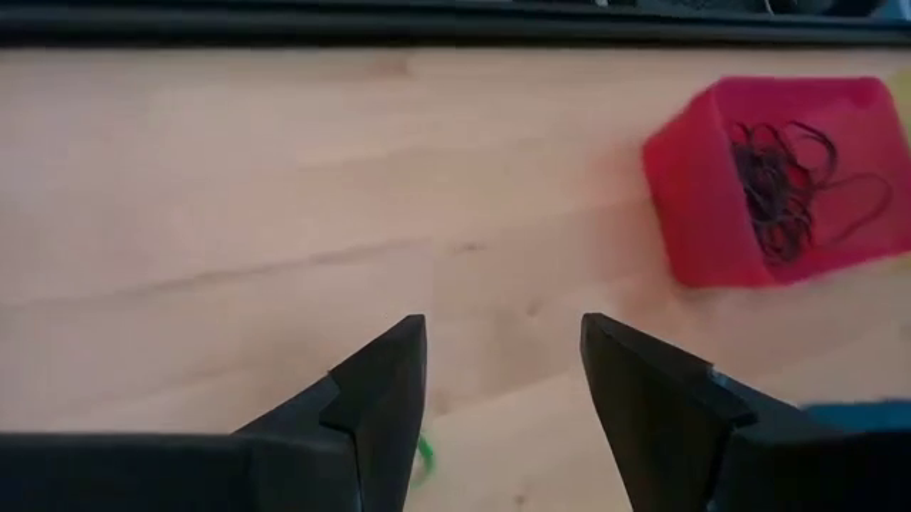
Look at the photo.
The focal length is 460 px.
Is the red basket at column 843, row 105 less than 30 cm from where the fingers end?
no
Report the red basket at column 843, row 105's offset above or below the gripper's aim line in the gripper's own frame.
4.8 cm up
